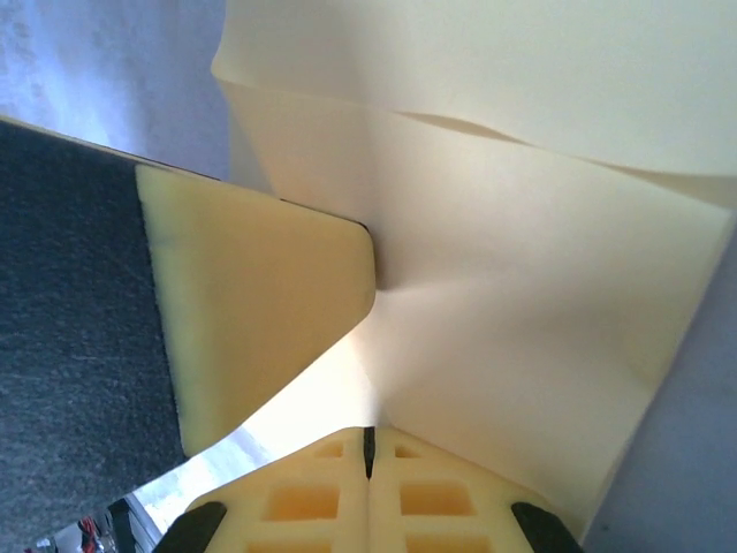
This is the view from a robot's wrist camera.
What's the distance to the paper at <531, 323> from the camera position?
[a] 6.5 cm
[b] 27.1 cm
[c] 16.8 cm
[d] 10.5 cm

a

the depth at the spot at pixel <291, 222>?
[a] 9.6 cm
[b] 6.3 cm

b

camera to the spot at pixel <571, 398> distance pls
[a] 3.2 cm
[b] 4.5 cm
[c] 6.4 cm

c

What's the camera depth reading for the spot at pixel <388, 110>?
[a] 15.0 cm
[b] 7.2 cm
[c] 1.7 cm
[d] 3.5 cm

b

